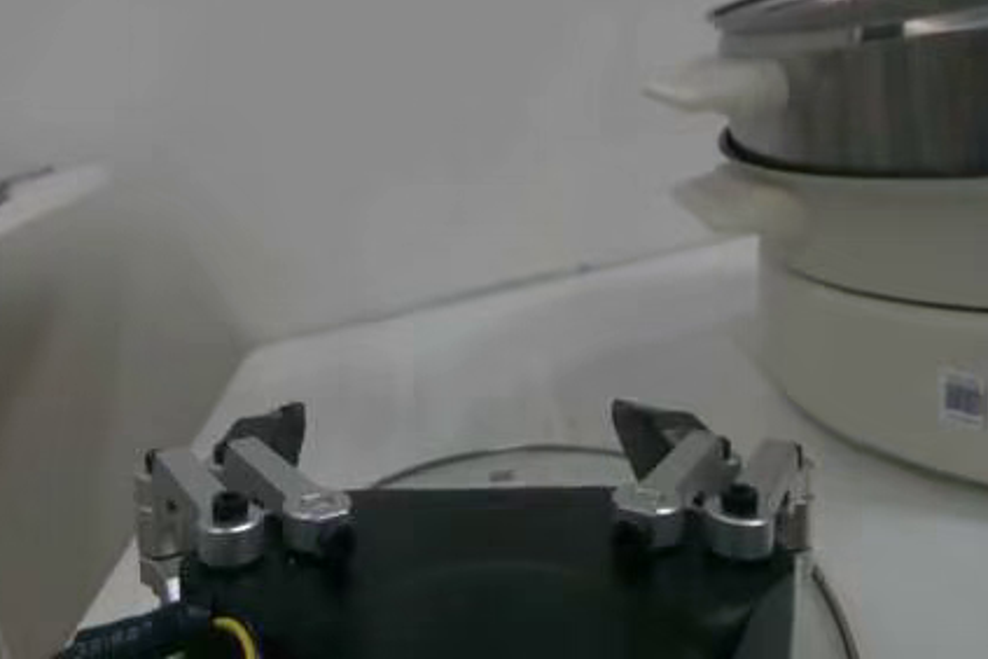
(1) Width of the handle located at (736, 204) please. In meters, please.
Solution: Roughly 0.028 m.
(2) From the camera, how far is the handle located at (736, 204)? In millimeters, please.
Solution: Roughly 363 mm.
